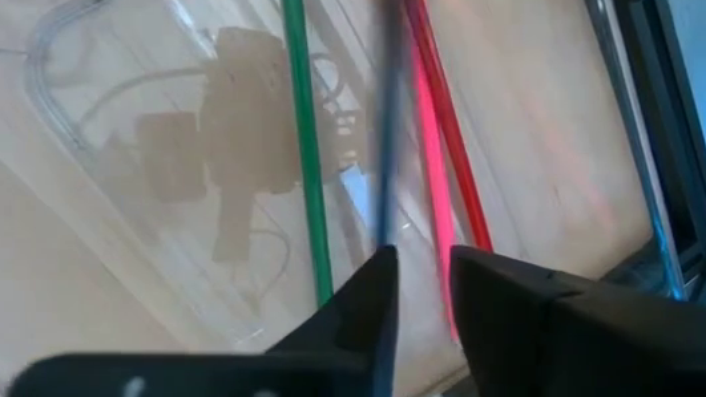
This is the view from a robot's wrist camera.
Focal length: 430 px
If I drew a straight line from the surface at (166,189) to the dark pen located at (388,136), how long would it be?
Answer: 3.8 inches
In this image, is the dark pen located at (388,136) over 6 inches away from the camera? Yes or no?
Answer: yes
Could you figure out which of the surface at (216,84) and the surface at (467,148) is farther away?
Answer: the surface at (467,148)
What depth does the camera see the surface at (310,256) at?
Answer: 7.9 inches
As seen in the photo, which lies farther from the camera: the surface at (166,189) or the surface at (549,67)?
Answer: the surface at (549,67)
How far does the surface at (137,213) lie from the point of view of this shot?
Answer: 7.0 inches
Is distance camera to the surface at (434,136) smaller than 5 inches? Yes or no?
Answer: no
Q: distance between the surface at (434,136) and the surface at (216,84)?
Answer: 3.8 inches
